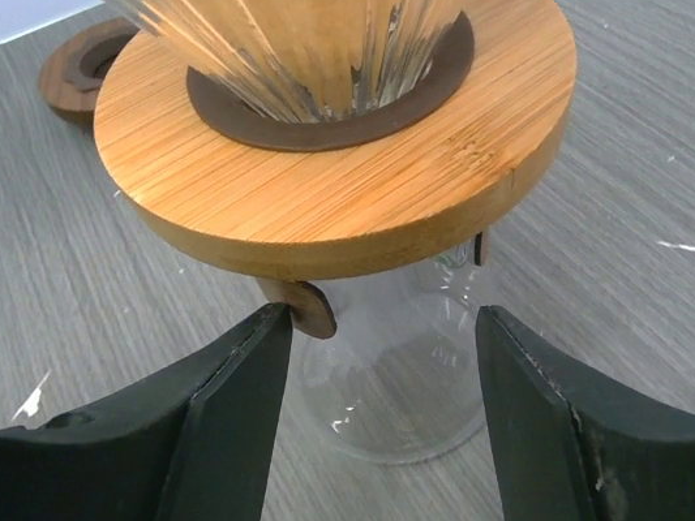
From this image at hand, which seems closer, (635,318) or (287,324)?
(287,324)

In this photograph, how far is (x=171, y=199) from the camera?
0.315 feet

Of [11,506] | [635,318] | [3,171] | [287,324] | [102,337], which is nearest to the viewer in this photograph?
[11,506]

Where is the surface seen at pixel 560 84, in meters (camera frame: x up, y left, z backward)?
(0.032, -0.038, -0.097)

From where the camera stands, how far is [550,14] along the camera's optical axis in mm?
109

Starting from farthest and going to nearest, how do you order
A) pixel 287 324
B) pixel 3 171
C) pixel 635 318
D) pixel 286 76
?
1. pixel 3 171
2. pixel 635 318
3. pixel 287 324
4. pixel 286 76

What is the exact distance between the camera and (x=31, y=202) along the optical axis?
1.077 ft

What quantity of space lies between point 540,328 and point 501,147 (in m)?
0.156

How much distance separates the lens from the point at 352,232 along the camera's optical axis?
0.085 meters

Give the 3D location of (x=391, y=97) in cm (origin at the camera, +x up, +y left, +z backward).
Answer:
(2.9, -0.8, -10.0)

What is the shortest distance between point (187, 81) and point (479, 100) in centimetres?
5.8

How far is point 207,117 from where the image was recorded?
0.106m

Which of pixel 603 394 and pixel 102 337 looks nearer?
pixel 603 394

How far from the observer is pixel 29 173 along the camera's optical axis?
34.3 cm

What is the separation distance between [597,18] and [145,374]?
0.336 m

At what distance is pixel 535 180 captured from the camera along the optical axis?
94 millimetres

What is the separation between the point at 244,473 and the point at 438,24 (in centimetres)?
8.9

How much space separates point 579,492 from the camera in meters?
0.068

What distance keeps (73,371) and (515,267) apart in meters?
0.200

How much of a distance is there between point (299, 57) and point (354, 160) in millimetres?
18

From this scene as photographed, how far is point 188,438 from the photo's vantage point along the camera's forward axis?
7.9 cm

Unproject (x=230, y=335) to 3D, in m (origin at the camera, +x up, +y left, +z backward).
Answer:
(-0.016, 0.024, -0.121)

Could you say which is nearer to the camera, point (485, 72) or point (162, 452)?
point (162, 452)
